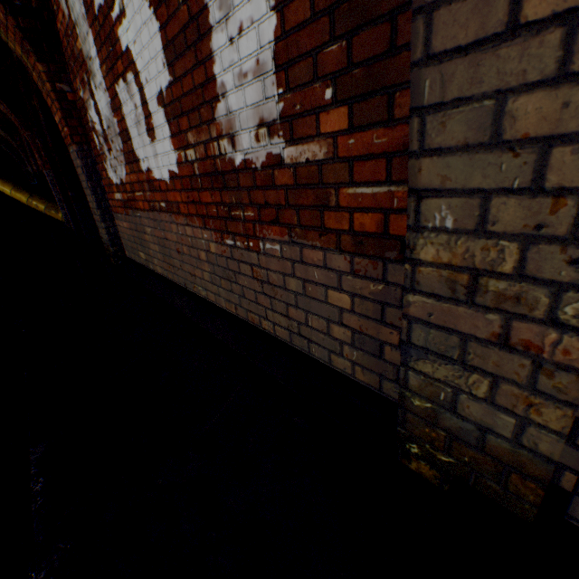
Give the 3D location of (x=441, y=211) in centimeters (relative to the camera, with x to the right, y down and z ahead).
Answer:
(38, -20, 72)

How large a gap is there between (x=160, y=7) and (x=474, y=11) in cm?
191

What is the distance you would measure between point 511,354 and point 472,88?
0.61m

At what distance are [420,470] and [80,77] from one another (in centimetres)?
469

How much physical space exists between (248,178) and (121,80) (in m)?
1.85

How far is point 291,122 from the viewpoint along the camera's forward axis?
4.03 ft

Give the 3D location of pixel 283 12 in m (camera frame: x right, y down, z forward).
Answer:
(-0.02, -1.04, 1.09)

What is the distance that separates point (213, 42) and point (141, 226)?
2.42 meters

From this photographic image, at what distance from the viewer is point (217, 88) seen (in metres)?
1.52

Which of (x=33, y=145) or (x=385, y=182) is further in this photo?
(x=33, y=145)

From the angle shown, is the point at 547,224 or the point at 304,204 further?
the point at 304,204

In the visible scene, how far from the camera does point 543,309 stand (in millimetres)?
635

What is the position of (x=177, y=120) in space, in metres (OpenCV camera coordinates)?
(-0.75, -1.13, 1.94)

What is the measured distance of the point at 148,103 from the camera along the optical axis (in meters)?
2.19

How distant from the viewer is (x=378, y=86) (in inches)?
36.2

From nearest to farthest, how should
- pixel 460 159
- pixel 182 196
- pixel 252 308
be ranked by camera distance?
pixel 460 159
pixel 252 308
pixel 182 196

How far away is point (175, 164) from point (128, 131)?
95 cm

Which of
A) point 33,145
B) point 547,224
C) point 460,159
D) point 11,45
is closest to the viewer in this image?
point 547,224

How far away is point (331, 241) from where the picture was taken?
128cm

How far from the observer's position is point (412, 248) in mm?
812

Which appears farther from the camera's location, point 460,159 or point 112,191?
point 112,191

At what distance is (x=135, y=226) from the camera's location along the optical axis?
358 centimetres

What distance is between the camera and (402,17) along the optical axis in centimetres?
81
